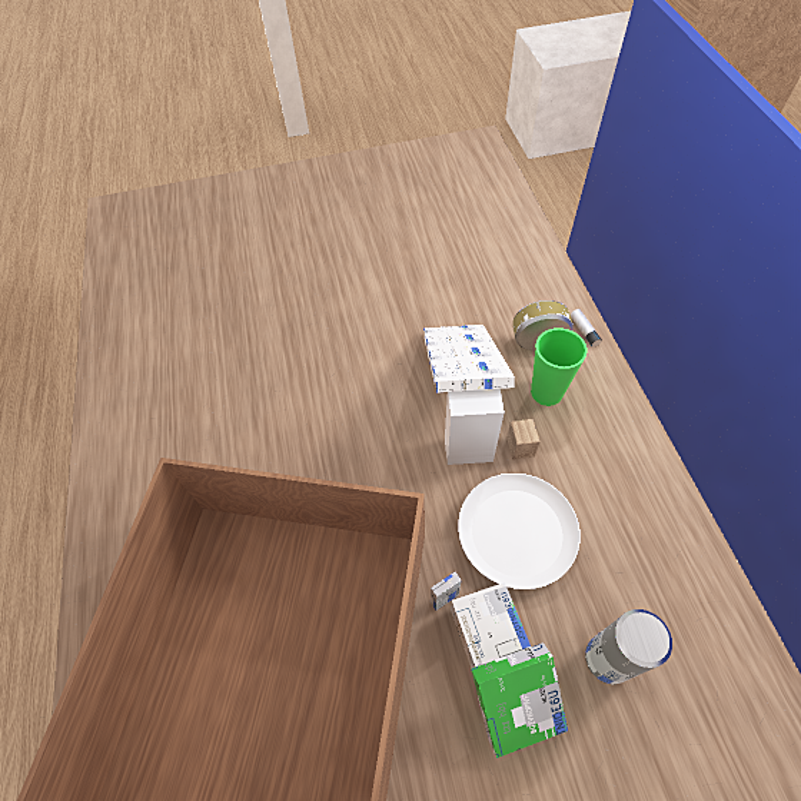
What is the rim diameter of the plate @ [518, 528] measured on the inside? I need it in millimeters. 149
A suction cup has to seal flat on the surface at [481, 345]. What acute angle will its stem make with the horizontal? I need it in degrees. 54
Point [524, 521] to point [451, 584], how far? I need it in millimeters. 153
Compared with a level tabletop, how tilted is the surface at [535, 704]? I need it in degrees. 46
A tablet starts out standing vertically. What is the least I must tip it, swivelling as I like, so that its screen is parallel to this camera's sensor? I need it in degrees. 58
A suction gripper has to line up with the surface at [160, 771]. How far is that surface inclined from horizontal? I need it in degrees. 0
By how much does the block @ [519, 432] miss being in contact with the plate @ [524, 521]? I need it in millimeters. 29
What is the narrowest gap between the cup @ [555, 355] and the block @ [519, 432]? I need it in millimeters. 51
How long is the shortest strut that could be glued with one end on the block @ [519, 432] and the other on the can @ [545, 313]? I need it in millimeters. 141
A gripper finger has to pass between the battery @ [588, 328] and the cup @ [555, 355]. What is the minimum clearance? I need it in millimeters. 86
